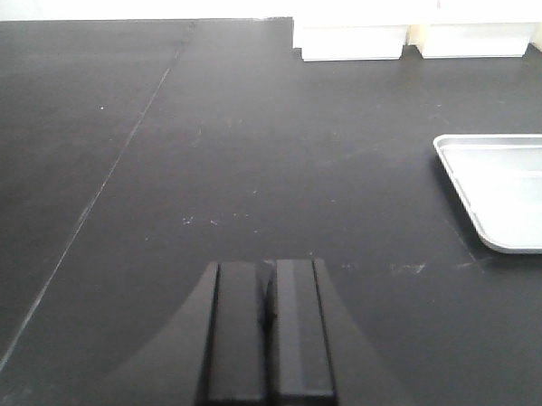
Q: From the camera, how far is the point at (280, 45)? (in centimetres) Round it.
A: It's roughly 65 cm from the lens.
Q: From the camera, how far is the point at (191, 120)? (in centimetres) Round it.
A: It's roughly 46 cm from the lens.
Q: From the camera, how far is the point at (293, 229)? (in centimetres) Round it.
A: It's roughly 33 cm from the lens.
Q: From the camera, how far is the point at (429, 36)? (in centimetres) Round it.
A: It's roughly 56 cm from the lens.
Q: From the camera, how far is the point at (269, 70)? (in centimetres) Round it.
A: It's roughly 57 cm from the lens.
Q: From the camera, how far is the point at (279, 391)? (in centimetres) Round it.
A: It's roughly 8 cm from the lens.
